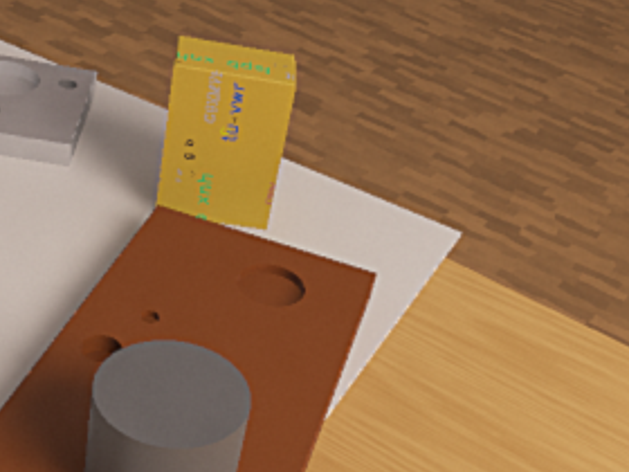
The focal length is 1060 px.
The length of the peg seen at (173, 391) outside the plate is 42 millimeters.
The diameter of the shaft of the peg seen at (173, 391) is 51 millimeters.
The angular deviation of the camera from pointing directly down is 57 deg.
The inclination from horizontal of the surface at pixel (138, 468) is 90 deg.
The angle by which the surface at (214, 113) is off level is 90 deg.
